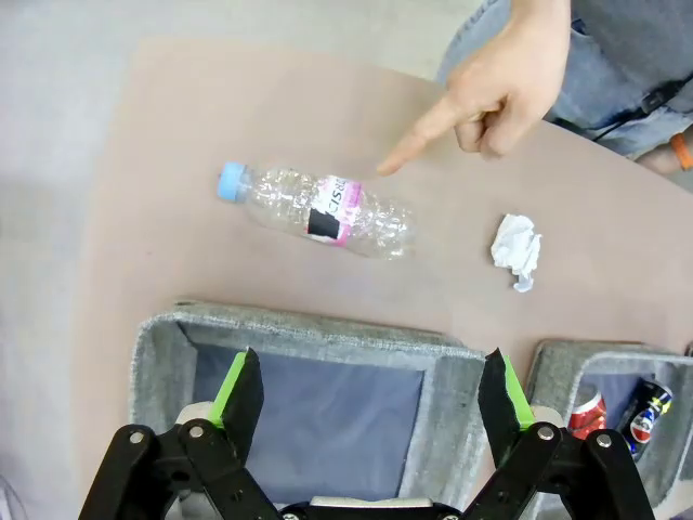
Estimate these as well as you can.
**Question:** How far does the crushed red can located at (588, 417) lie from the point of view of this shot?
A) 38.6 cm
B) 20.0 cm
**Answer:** A

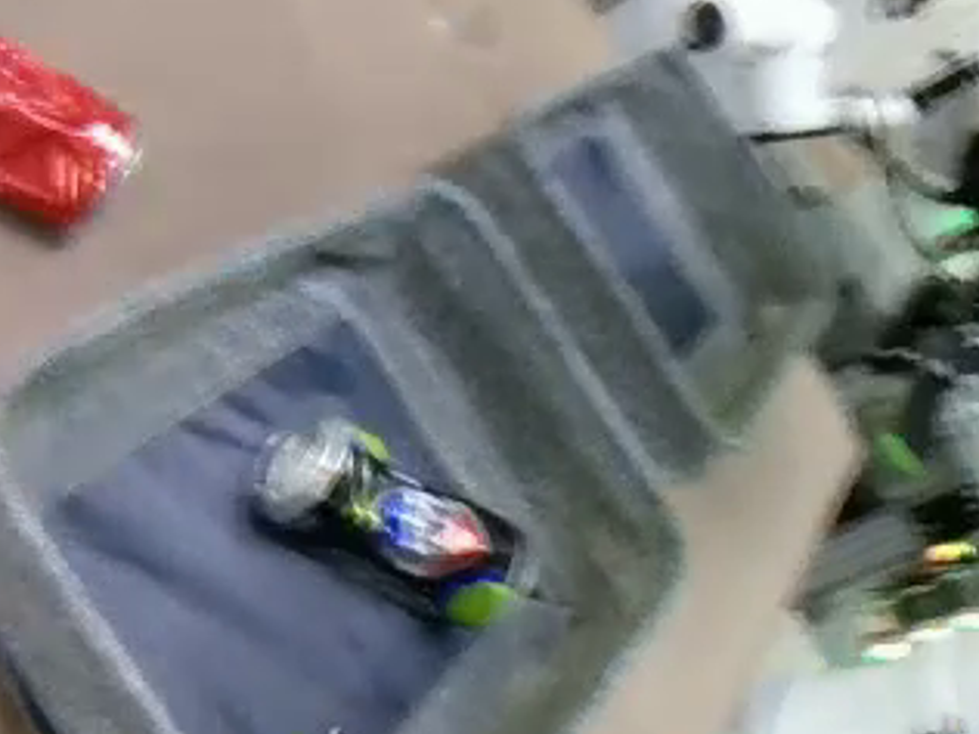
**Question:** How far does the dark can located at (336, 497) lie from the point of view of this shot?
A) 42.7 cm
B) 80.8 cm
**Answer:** A

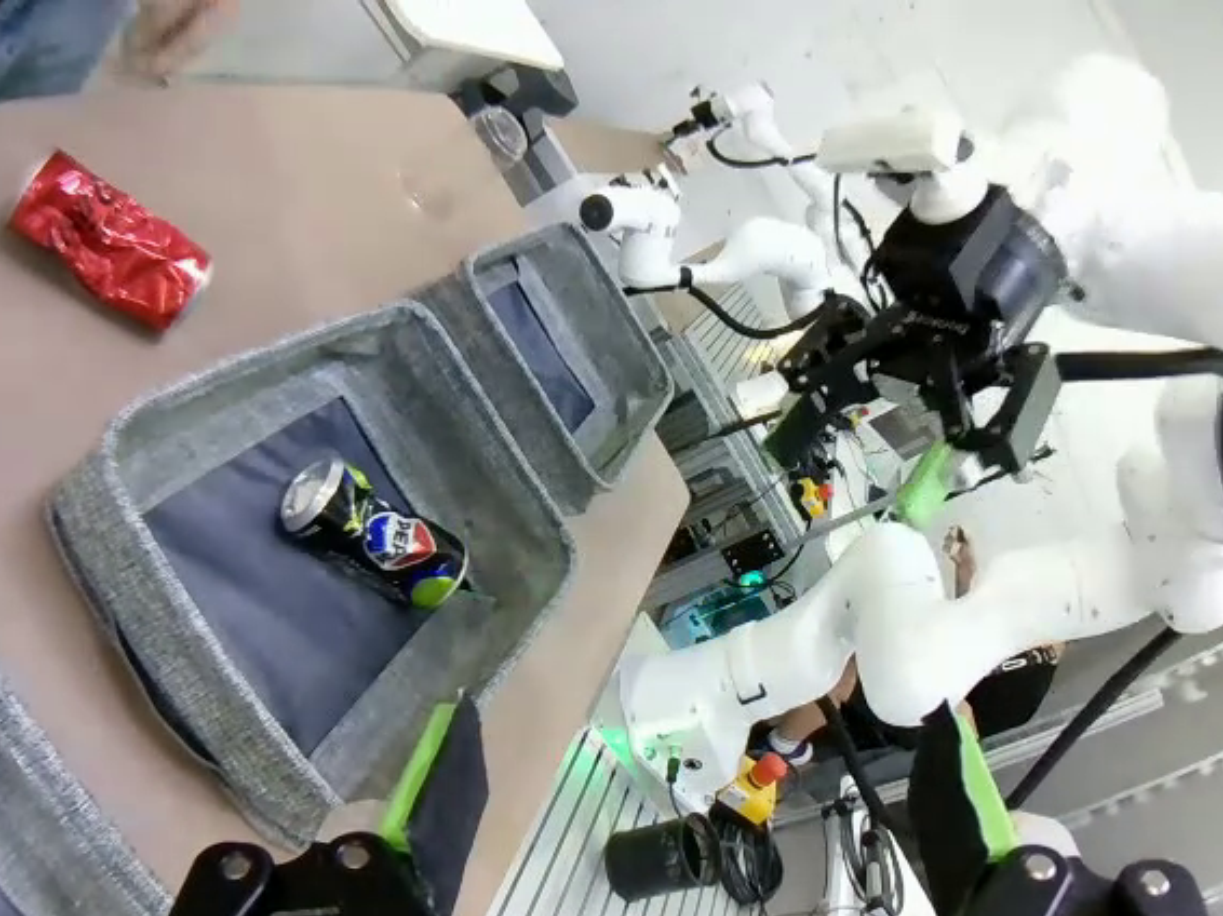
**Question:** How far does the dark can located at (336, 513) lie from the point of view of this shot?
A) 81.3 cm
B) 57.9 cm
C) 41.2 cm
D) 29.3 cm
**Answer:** C

